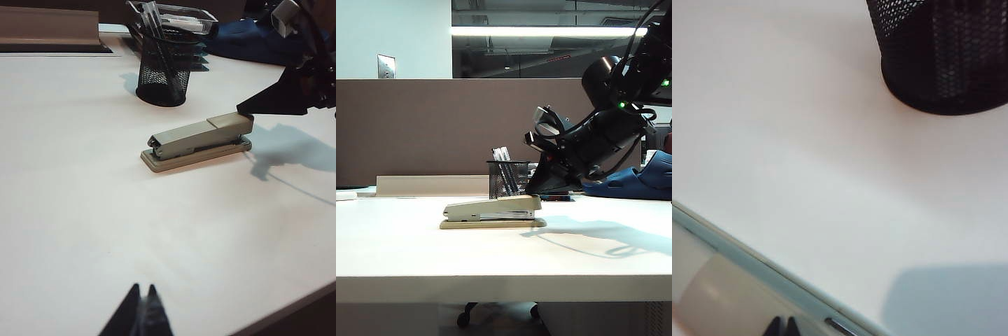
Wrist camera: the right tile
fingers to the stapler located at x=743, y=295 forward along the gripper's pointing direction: 1.9 cm
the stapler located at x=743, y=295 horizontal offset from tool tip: 1.6 cm left
